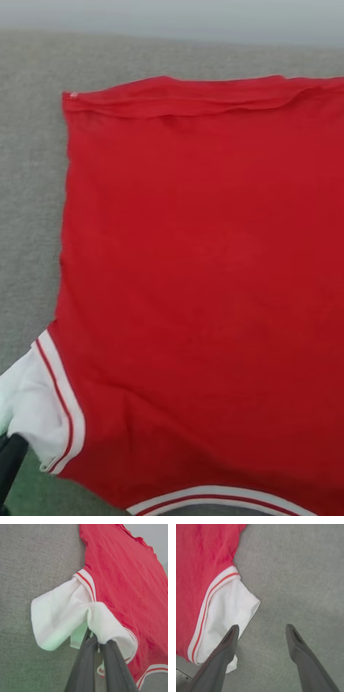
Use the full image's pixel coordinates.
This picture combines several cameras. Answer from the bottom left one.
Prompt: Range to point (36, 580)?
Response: 0.131 m

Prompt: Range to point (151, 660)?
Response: 0.174 m

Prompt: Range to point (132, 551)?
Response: 0.249 m

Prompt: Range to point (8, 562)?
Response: 0.124 m

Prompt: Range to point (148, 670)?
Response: 0.174 m

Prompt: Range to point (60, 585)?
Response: 0.132 m

